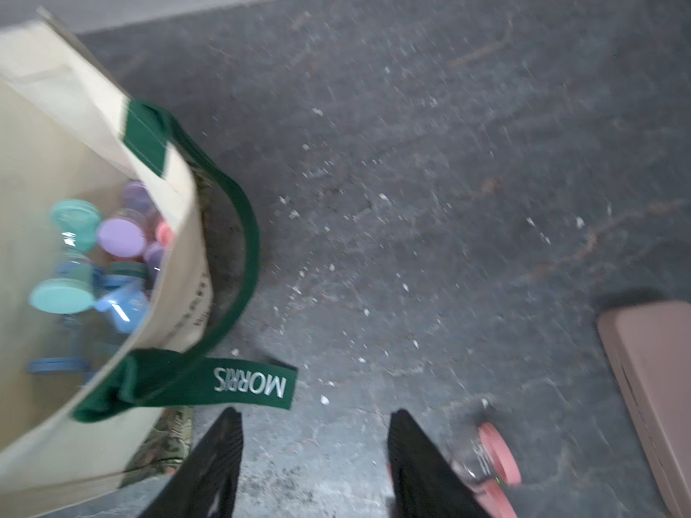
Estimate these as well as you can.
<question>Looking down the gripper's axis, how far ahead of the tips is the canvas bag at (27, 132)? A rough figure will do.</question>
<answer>9 inches.</answer>
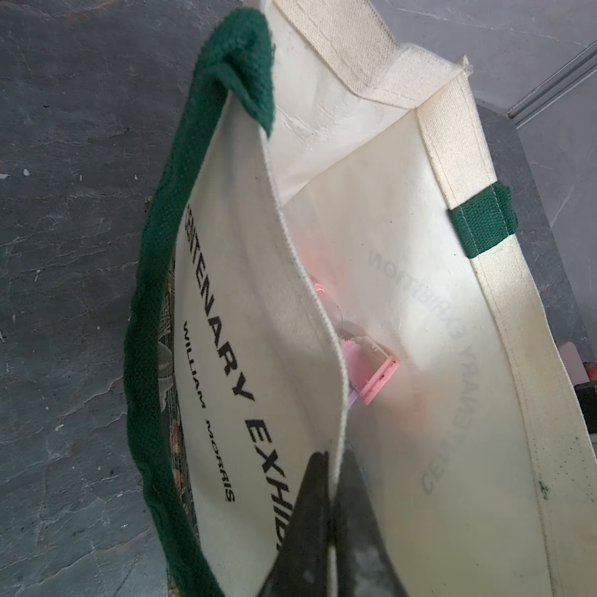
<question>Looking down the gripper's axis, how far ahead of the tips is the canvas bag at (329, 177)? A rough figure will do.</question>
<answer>7 inches.</answer>
